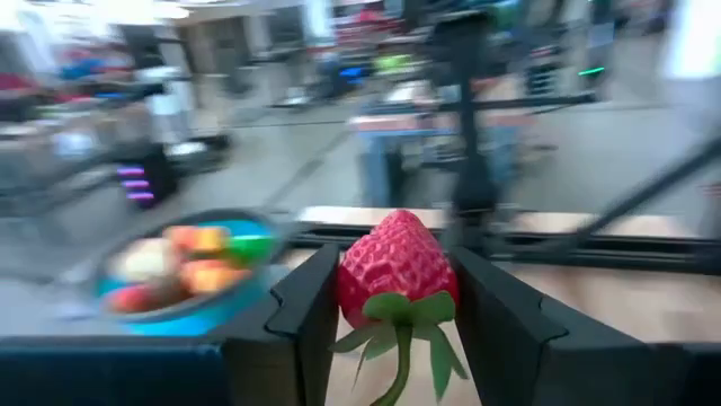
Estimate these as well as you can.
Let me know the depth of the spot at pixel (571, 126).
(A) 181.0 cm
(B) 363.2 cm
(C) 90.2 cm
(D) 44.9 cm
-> B
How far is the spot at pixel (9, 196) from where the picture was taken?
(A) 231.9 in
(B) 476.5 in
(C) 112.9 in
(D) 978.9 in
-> C
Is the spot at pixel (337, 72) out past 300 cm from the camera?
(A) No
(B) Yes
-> B
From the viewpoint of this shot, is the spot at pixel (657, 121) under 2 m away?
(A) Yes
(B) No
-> B
